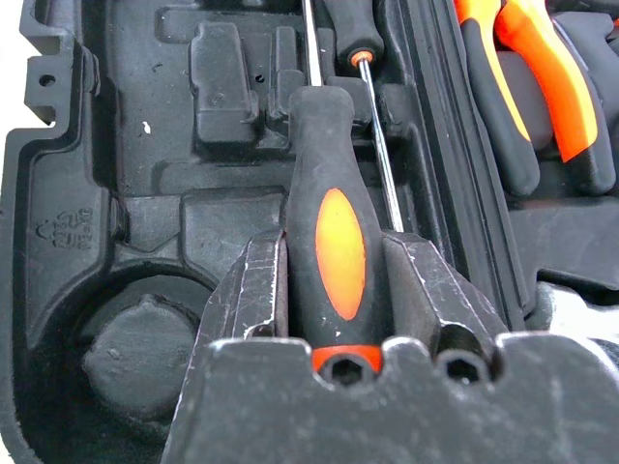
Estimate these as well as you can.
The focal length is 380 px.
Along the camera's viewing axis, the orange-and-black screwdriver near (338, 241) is 84 mm out.
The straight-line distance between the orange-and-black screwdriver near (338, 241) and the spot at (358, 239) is 5 mm.
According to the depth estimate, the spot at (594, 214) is 138 mm from the camera.
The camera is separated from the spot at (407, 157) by 143 mm.
